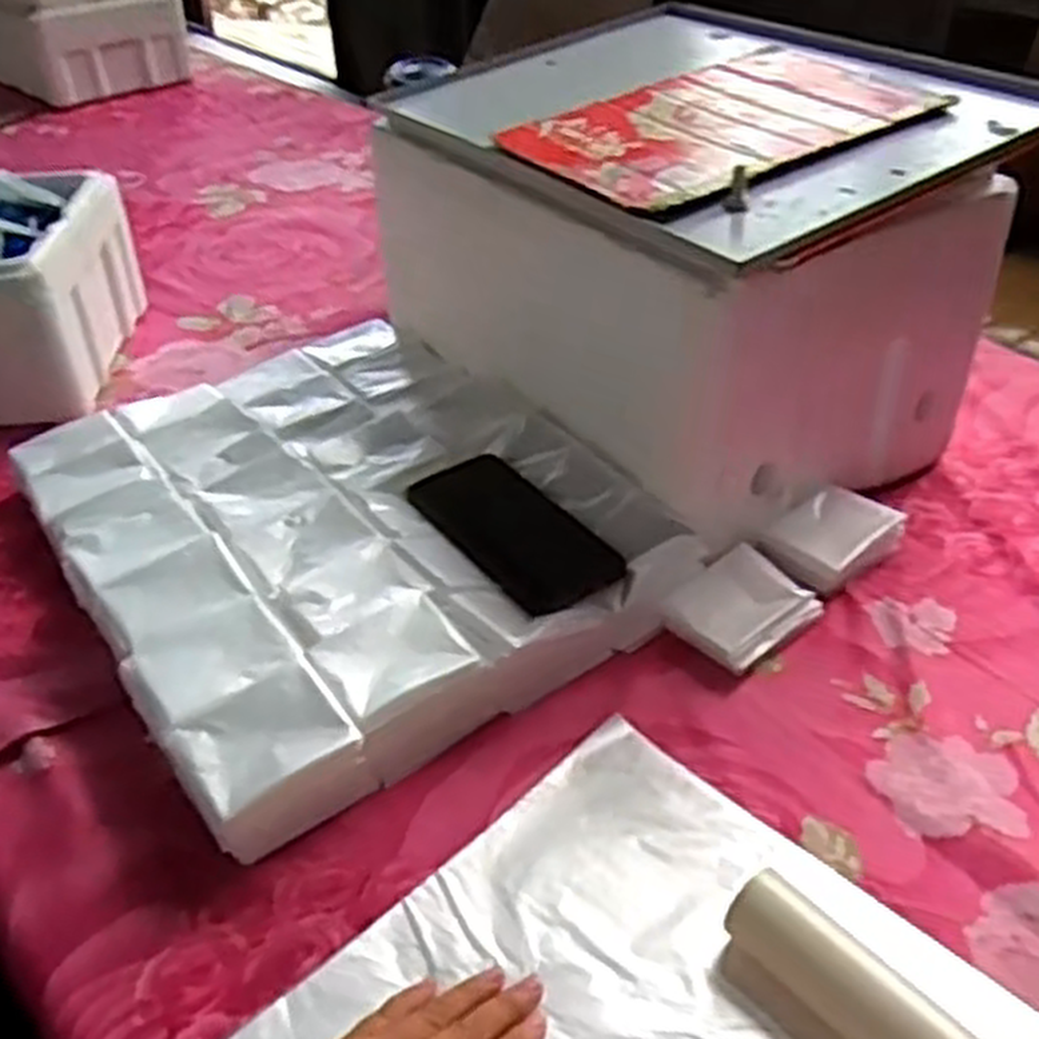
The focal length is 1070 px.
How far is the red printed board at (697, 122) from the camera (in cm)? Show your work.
Edge pixels: (496, 142), (953, 99)
Real size ≈ 33.2 cm
Size in pixels = √((953 - 496)² + (142 - 99)²) = 459 px
Distance = focal length · real size / size in pixels = 1070 · 33.2 / 459 = 77.4 cm
